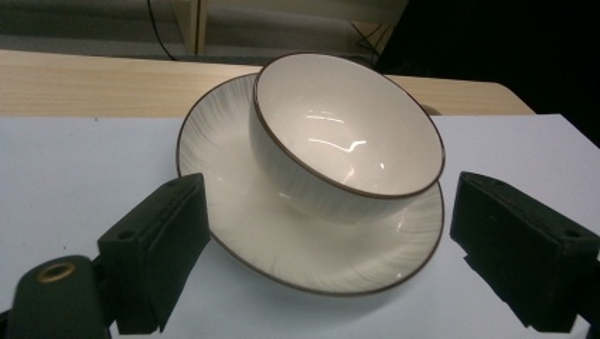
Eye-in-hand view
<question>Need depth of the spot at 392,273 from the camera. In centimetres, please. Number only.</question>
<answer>17.3</answer>
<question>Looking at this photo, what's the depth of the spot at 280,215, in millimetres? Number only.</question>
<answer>200</answer>
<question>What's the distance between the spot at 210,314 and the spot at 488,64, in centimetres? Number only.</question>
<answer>144.2</answer>
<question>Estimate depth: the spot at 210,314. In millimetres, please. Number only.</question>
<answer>156</answer>
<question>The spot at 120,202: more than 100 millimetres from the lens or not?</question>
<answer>Yes.</answer>
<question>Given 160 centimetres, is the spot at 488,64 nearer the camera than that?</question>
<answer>Yes.</answer>
